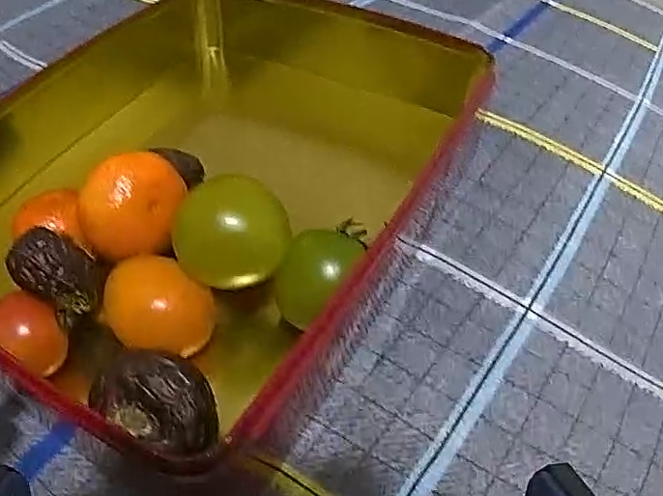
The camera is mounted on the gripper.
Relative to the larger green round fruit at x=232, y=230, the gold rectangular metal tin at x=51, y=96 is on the left in the image.
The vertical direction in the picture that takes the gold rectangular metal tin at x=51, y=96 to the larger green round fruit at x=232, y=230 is down.
